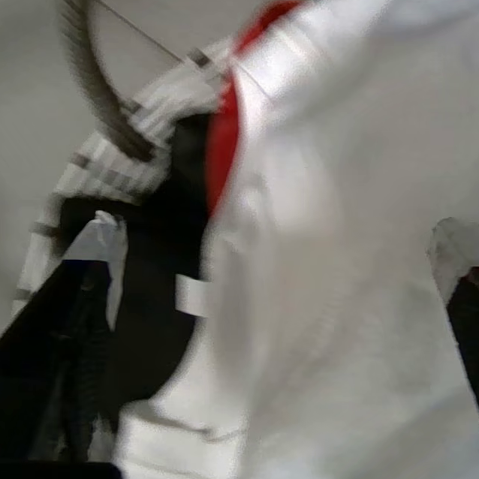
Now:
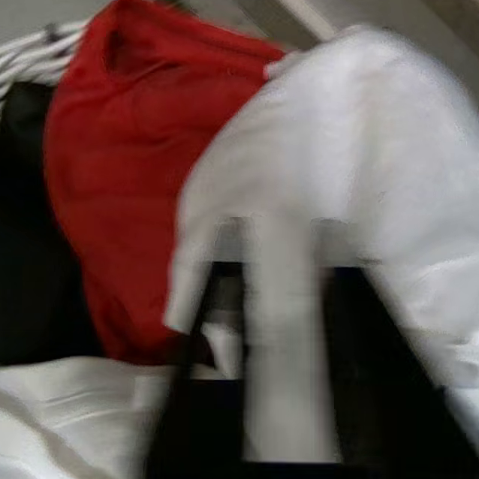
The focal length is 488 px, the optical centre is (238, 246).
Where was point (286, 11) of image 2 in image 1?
out of view
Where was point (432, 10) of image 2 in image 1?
out of view
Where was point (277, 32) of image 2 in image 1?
out of view
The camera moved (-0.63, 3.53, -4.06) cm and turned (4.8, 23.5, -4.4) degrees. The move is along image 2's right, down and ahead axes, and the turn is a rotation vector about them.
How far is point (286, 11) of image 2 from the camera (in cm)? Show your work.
Match in image 1: out of view, so can't triangulate
Depth ≈ 55.1 cm
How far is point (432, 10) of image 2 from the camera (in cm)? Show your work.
Match in image 1: out of view, so can't triangulate
Depth ≈ 37.4 cm
